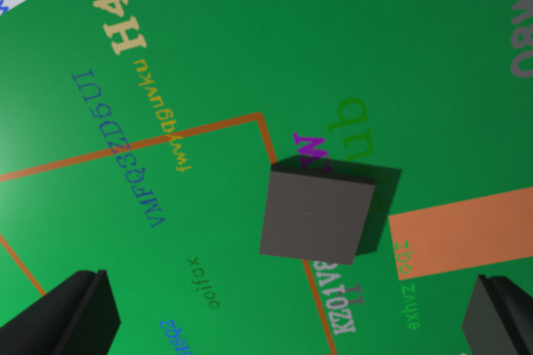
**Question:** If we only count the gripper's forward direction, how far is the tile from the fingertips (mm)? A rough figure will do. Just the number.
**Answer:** 95

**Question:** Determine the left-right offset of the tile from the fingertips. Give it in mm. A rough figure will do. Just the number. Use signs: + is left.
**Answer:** -9

